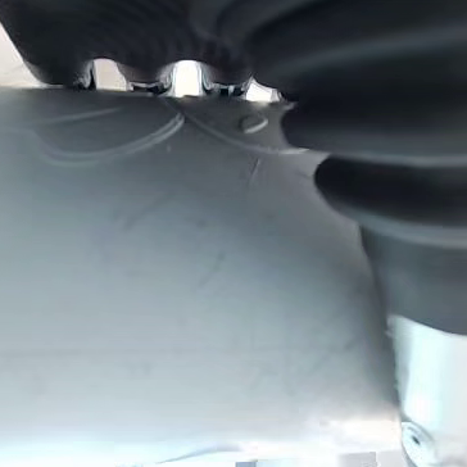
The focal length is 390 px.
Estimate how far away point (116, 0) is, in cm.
6.5
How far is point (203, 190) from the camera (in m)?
0.078
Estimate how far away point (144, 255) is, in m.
0.073
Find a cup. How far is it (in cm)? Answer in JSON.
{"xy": [118, 294], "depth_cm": 7.2}
